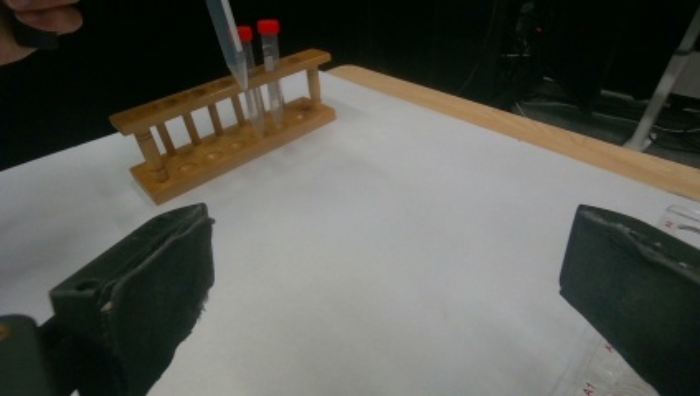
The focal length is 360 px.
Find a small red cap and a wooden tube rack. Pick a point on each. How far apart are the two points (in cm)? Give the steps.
Small red cap: pixel (268, 25), depth ~ 36.2 cm
Wooden tube rack: pixel (174, 170), depth ~ 37.1 cm
Difference in the image plane ~ 17.7 cm
Depth difference = 37.1 - 36.2 = 0.9 cm
Straight-line distance = sqrt(difference in the image plane**2 + depth difference**2) = sqrt(17.7**2 + 0.9**2) = 17.7 cm
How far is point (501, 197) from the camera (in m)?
0.33
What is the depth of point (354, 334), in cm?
23.2
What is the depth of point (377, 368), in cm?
21.3
